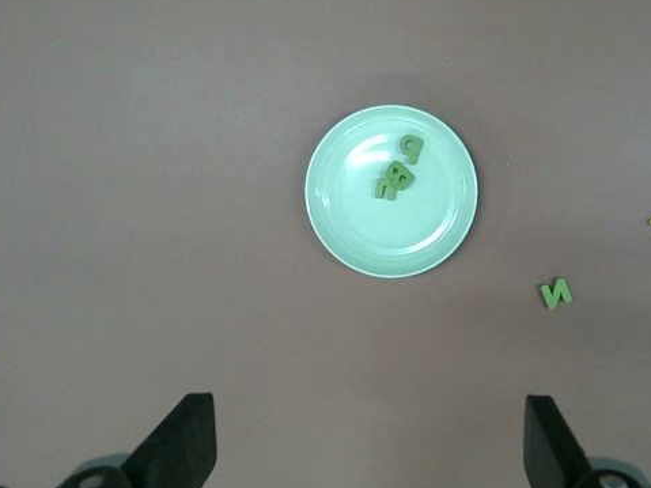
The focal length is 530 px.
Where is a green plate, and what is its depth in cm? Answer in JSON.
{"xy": [385, 237], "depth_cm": 63.8}
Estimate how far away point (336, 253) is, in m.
0.623
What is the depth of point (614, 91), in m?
0.612
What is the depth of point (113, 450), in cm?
68.8
